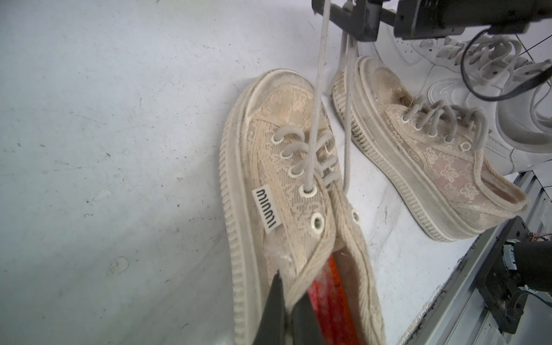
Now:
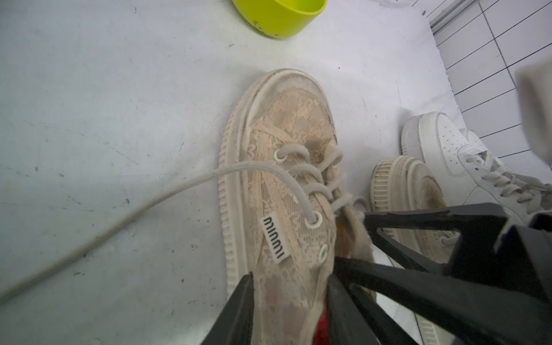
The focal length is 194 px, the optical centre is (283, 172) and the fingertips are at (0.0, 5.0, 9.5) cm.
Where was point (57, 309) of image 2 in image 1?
[80, 242]
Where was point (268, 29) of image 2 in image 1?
out of view
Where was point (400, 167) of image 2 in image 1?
[353, 66]
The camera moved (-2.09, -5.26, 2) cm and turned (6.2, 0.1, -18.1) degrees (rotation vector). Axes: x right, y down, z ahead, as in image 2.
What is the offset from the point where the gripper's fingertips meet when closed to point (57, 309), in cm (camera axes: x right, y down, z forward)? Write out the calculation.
Same point in image 1: (80, 242)
Lens distortion: small
Corrected for the turn = (80, 242) rotated by (-6.2, -0.1, 18.1) degrees = (58, 196)
Parallax in y = 196 − 309 = -113 px
Pixels from centre = 196 − 172 = 24 px
Depth = (focal length × move down − pixels from centre × move ahead) / parallax = (194 × (-5.26) − 24 × 2) / (-113) = (-1020.44 − 48) / (-113) = -1068.44 / (-113) = 9.5 cm
Right of the camera ≈ -11.1 cm
Down from the camera ≈ 6.2 cm
From the fingertips = (right, down, depth) − fingertips = (-11.1, 6.2, 9.5) − (0.0, 5.0, 9.5) = (-11.1, 1.2, 0.0) cm
Between the fingers? no
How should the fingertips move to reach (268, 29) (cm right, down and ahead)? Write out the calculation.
Same point in image 1: out of view, so can't triangulate
Depth ≈ 19.7 cm
Right of the camera ≈ -1.5 cm
Down from the camera ≈ -13.7 cm
From the fingertips = (right, down, depth) − fingertips = (-1.5, -13.7, 19.7) − (0.0, 5.0, 9.5) = (-1.5, -18.7, 10.2) cm
Between the fingers? no
